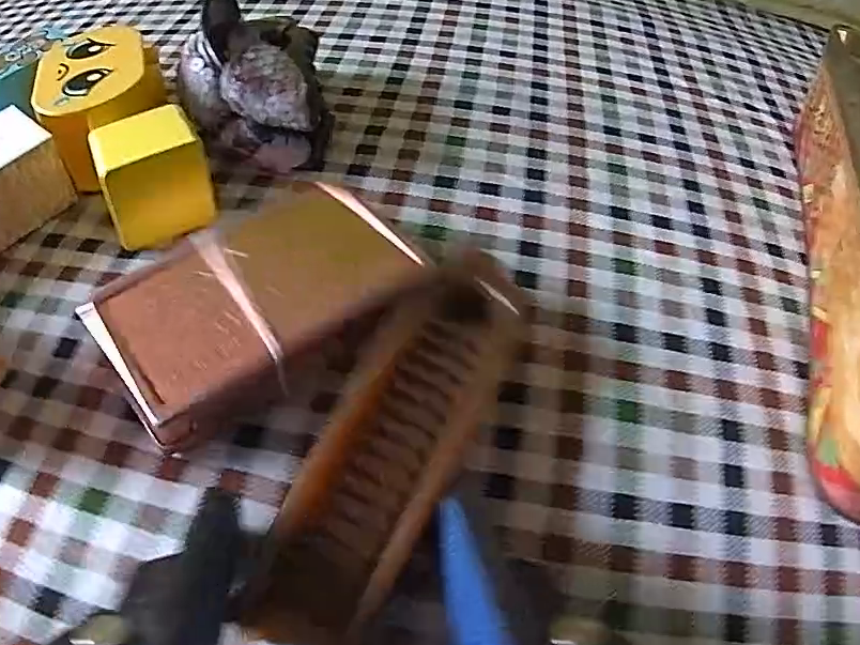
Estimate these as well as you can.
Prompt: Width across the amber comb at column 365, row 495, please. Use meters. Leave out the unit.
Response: 0.027

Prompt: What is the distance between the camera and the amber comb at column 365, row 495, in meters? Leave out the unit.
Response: 0.121

